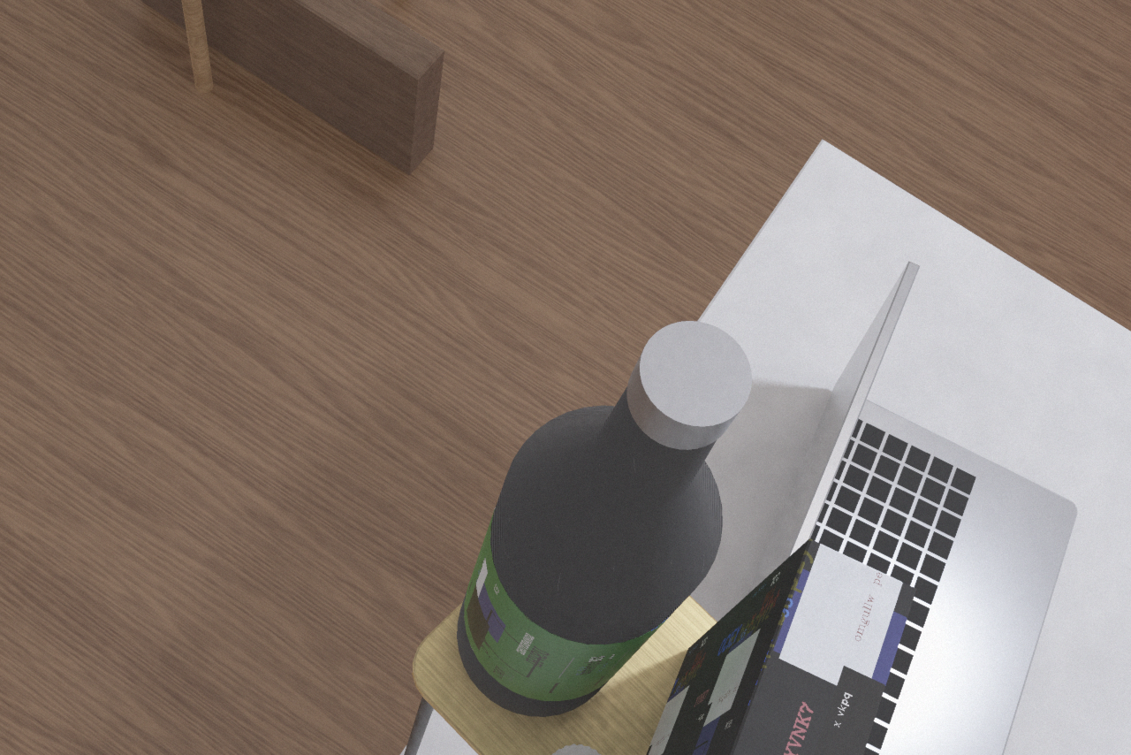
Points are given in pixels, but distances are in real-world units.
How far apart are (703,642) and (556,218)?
161.7cm

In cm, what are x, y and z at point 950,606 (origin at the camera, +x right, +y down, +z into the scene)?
(27.9, 16.6, 97.1)

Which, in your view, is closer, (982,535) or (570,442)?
(570,442)

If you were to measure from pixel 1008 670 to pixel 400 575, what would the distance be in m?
1.083

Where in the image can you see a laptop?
[937,545]

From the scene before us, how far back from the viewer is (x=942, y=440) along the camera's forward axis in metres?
1.025

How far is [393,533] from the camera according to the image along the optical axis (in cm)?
191.1

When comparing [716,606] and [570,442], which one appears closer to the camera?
[570,442]

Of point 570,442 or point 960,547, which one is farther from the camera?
point 960,547

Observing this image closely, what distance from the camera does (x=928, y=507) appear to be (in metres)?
0.999

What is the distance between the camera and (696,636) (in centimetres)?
63.1

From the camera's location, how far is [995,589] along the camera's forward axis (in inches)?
38.67

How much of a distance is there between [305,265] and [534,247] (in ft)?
1.182

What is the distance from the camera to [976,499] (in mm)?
1009

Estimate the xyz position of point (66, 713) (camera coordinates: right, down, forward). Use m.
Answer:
(-0.651, 0.439, 1.747)

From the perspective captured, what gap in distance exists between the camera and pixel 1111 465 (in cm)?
105.3

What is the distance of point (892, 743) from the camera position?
3.031ft

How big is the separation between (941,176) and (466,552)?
1070mm
